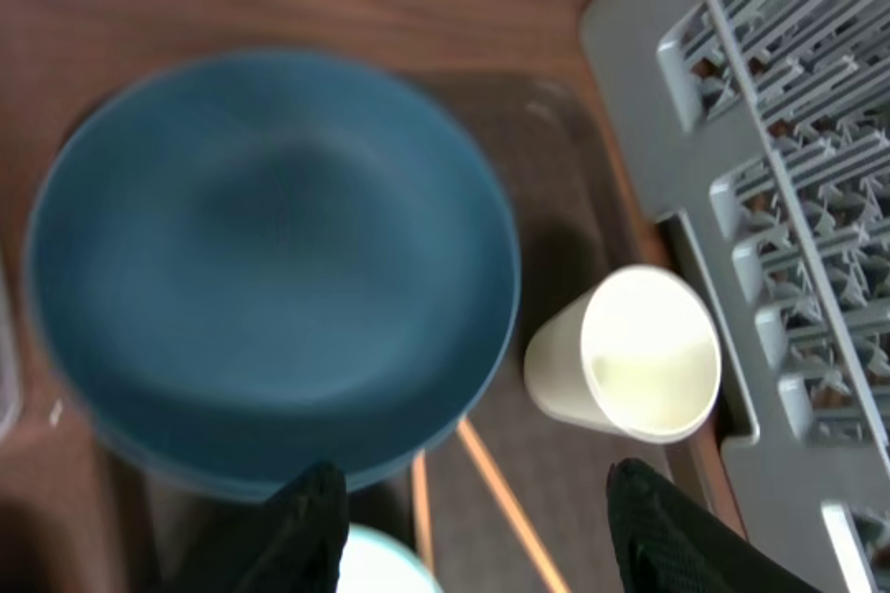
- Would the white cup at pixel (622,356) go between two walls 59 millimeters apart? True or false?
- false
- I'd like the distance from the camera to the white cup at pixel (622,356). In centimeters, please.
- Around 28.3 centimeters.
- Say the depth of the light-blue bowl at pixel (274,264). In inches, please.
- Around 10.7 inches.
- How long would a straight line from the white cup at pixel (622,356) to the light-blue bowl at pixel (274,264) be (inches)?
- 7.3 inches or so.
